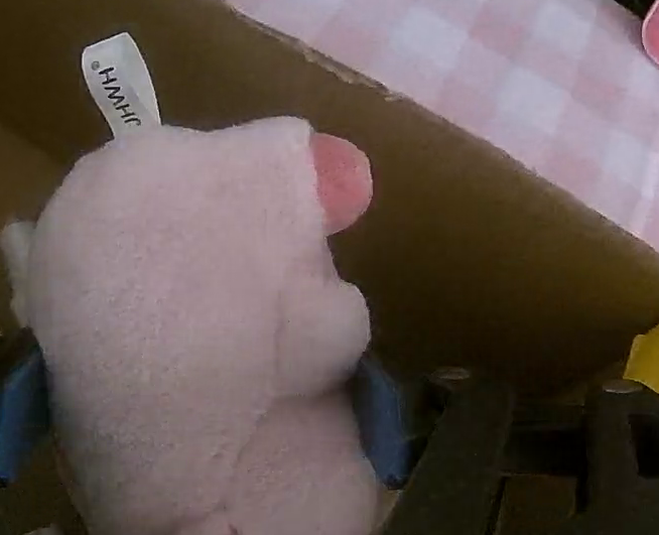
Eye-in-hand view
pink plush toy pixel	(210, 296)
